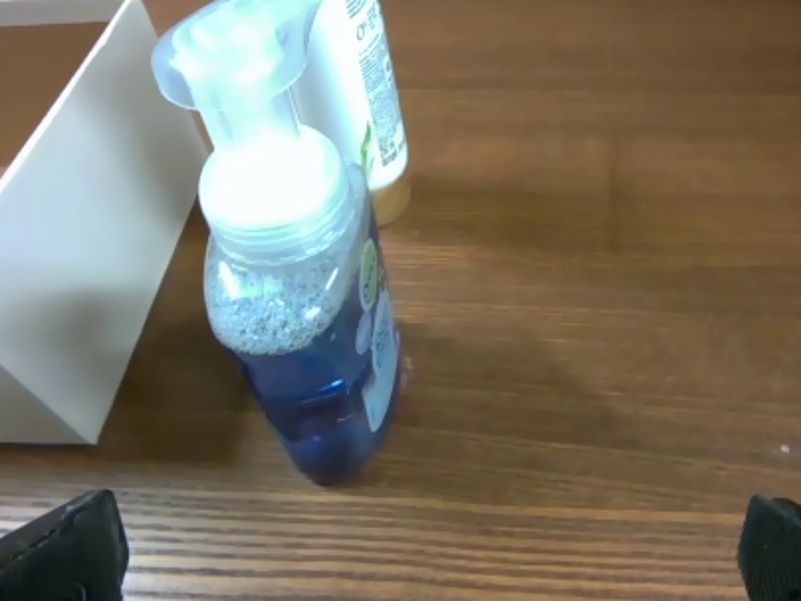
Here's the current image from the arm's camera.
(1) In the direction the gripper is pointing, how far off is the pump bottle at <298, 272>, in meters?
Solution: 0.087
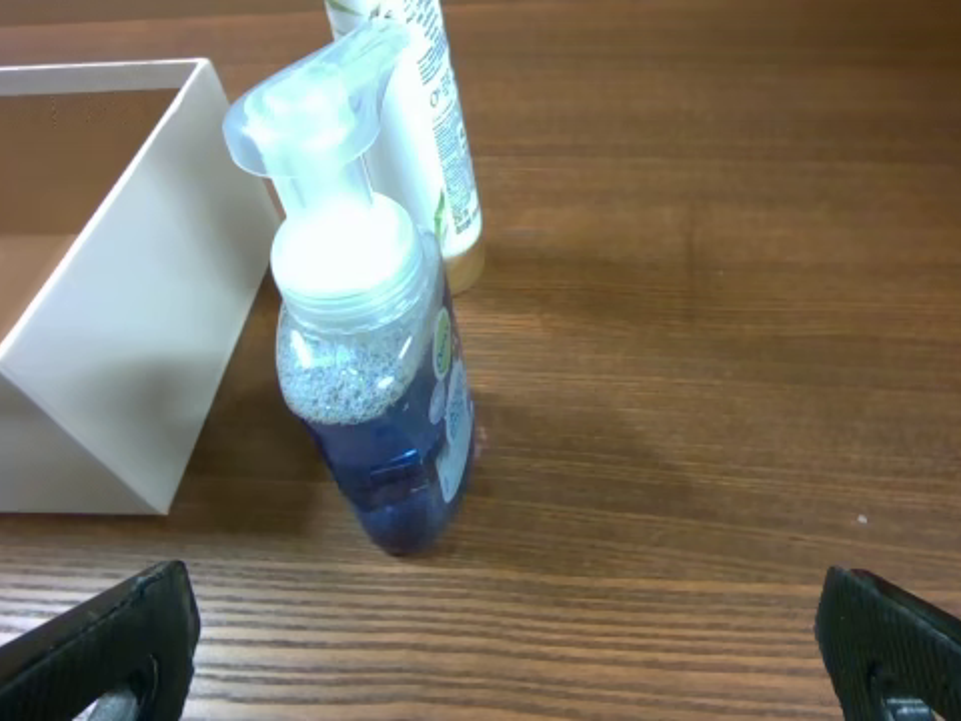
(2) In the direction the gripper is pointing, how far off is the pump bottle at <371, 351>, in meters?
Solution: 0.087
